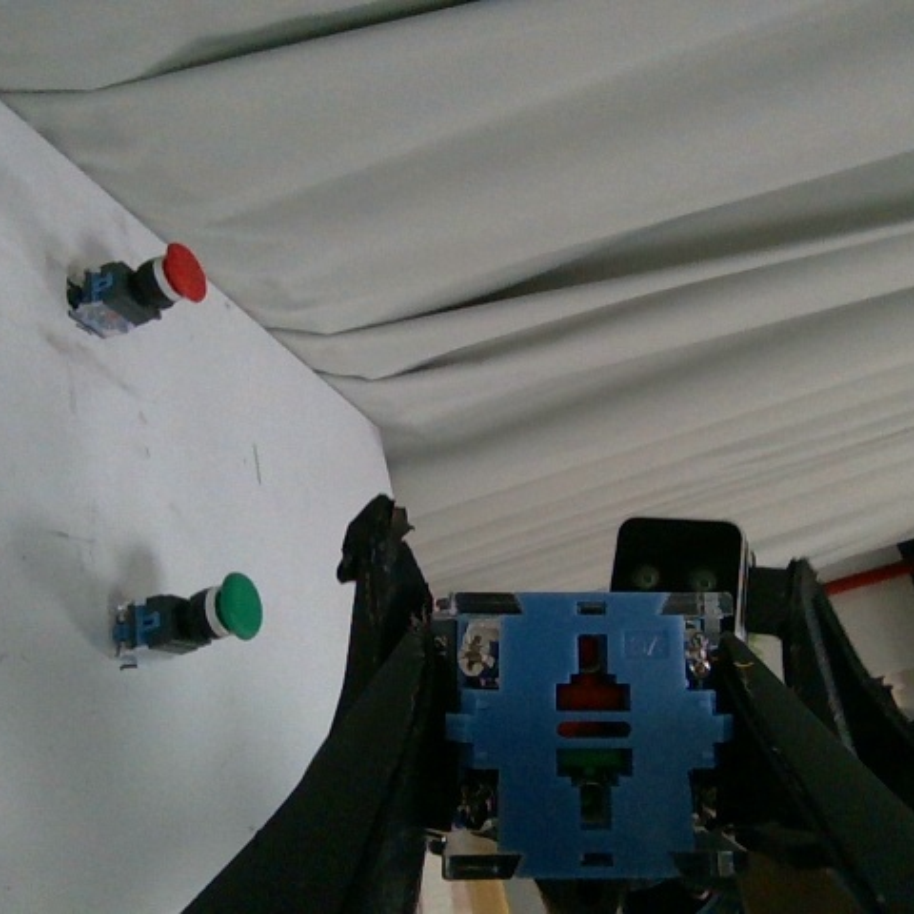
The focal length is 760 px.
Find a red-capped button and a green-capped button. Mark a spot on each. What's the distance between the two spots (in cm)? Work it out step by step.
Red-capped button: at (183, 271), depth ≈ 46.9 cm
Green-capped button: at (238, 604), depth ≈ 42.0 cm
Gap across the image ≈ 20.4 cm
Depth gap = 46.9 − 42.0 = 4.9 cm
Distance = √(gap across the image² + depth gap²) = √(20.4² + 4.9²) = 21.0 cm
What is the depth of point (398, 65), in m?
0.462
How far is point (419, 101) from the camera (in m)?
0.493
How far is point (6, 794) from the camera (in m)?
0.329
